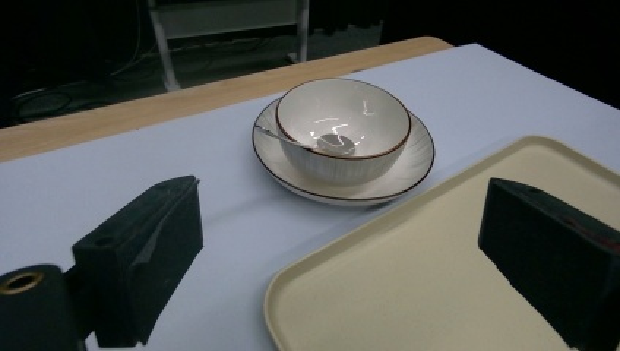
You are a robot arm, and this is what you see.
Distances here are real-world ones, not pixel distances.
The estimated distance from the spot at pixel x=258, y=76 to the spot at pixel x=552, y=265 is 48 centimetres.
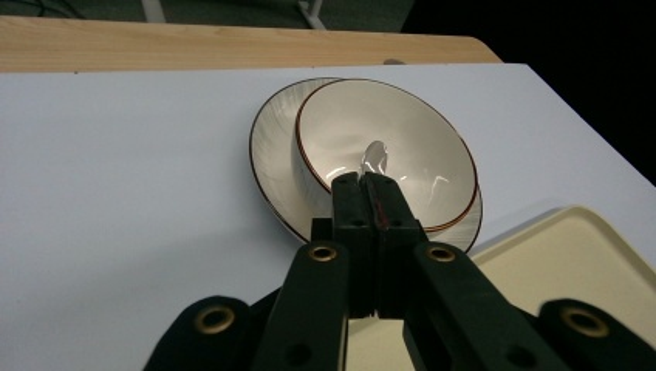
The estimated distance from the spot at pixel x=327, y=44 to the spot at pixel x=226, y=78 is 18 centimetres.
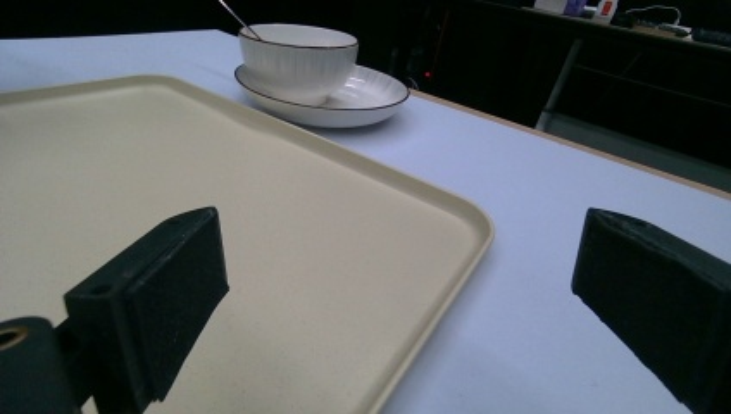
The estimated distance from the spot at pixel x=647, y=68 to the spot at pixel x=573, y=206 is 151 centimetres.
